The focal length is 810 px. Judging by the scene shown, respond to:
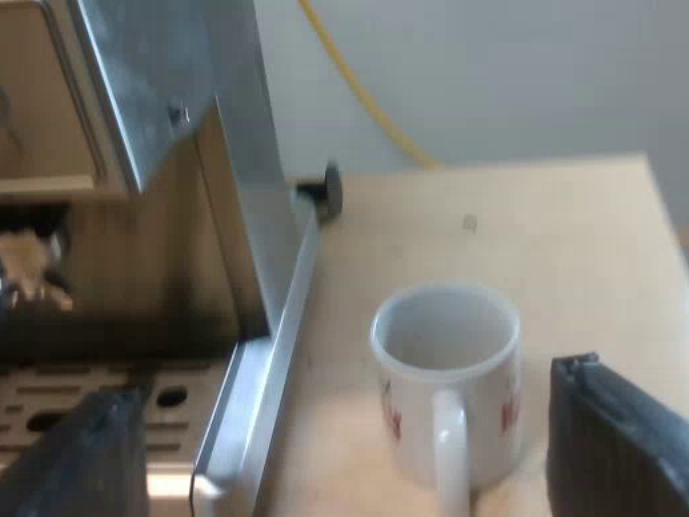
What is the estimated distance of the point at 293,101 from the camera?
1265 millimetres

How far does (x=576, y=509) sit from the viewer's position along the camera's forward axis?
4.15 inches

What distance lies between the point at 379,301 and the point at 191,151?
0.752ft

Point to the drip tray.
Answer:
[64,401]

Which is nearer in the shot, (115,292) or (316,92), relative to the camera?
(115,292)

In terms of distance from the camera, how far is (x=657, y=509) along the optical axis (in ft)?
0.280

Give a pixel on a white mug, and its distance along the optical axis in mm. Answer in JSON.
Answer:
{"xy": [444, 355], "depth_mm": 504}

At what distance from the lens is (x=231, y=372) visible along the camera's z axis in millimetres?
497

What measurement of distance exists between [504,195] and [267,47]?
606 mm

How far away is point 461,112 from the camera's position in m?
1.231

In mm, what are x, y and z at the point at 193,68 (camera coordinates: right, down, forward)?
(-77, -97, 414)

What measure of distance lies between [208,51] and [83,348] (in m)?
0.220

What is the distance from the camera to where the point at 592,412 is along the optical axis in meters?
0.099

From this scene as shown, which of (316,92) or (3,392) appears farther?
(316,92)

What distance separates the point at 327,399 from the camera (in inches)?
21.59

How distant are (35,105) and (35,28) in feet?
0.106

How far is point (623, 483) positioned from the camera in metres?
0.093

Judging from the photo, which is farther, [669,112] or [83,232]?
[669,112]

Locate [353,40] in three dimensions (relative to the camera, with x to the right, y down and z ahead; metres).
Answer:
(0.014, -0.319, 1.190)
